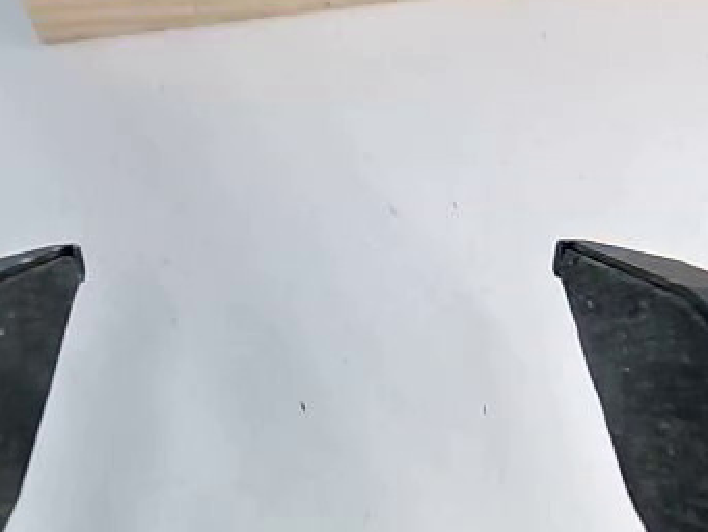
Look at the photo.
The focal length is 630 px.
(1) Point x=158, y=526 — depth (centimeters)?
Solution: About 12.8 cm
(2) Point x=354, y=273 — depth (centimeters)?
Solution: About 15.2 cm
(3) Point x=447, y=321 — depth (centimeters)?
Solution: About 15.2 cm
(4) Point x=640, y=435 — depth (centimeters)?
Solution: About 8.1 cm
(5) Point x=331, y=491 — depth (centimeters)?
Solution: About 13.6 cm
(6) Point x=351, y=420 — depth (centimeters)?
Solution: About 14.1 cm
